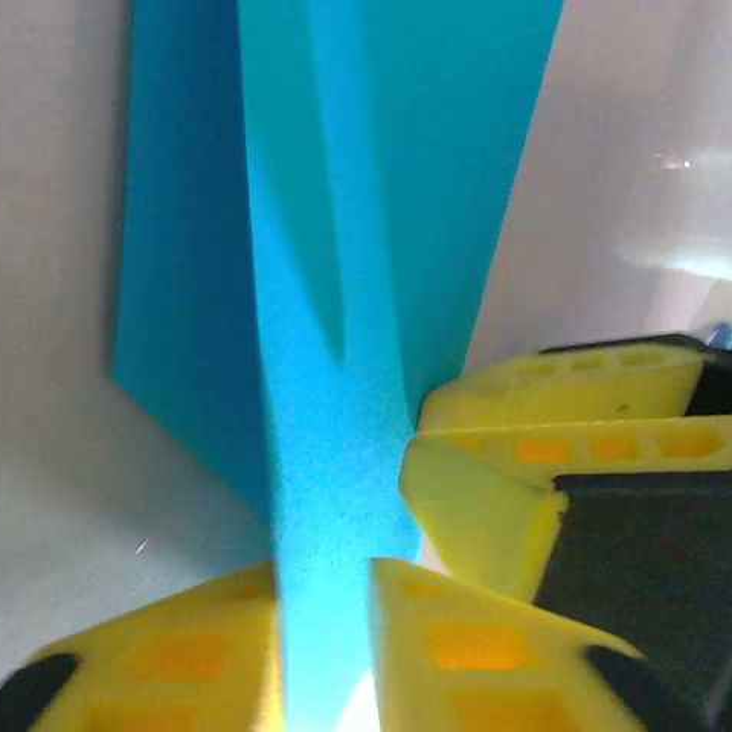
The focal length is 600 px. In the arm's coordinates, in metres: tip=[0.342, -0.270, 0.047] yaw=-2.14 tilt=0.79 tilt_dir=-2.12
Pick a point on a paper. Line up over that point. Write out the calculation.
Paper: at (334, 229)
Where the gripper would land: (220, 508)
Error right in the picture ~ 0.028 m
Error up in the picture ~ 0.047 m
Picture right, in the arm's axes = (cos(yaw), sin(yaw)) = (cos(-2.14), sin(-2.14)) = (-0.539, -0.842)
Picture up, in the arm's axes = (-sin(yaw), cos(yaw)) = (0.842, -0.539)
Move = error right * picture right + error up * picture up = 0.028 * (-0.539, -0.842) + 0.047 * (0.842, -0.539) = (0.024, -0.049) m
Goal = tip + move = (0.342, -0.270) + (0.024, -0.049) = (0.366, -0.319) m
Length of the move = sqrt(0.024**2 + (-0.049)**2) = 0.055 m
Lined up before moving (within 0.02 m)? 0.055 >= 0.02, so no
